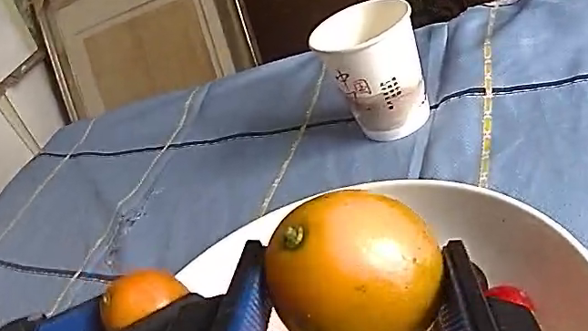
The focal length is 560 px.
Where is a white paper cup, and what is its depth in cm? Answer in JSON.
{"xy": [365, 46], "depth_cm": 35.6}
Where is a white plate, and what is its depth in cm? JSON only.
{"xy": [547, 264], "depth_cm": 23.7}
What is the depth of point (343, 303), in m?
0.10
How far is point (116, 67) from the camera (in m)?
1.39
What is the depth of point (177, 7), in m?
1.29
